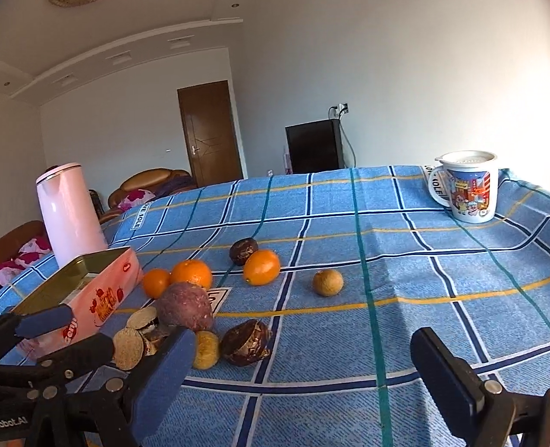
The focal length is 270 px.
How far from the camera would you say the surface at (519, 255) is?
20.4 centimetres
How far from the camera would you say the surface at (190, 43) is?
335.5 centimetres
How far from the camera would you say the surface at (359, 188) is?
44.3 centimetres
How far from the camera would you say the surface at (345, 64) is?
150.9 centimetres
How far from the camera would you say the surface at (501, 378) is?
9.6 centimetres
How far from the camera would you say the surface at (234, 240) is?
40.5 centimetres
